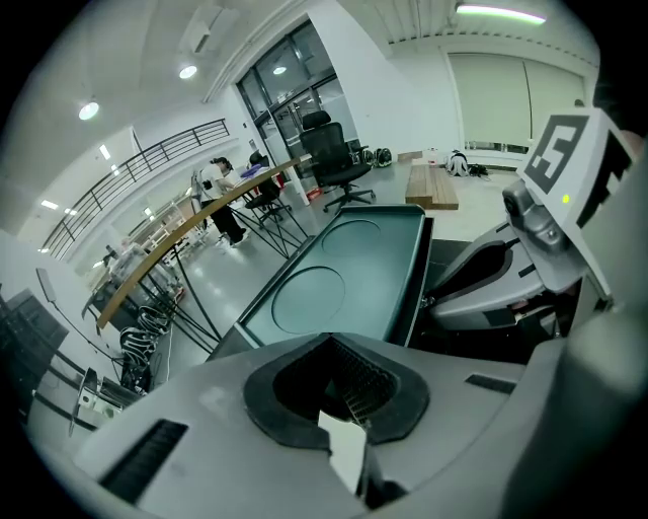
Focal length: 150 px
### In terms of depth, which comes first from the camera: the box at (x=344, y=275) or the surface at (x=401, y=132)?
The box at (x=344, y=275)

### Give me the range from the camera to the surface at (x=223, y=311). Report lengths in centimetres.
133.2 centimetres

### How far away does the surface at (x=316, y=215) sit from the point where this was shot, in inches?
81.0 inches

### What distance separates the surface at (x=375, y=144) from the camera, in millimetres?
3148 millimetres

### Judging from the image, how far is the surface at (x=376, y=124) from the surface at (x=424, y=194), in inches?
98.4 inches

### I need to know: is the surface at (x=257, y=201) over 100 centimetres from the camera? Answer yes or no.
Yes

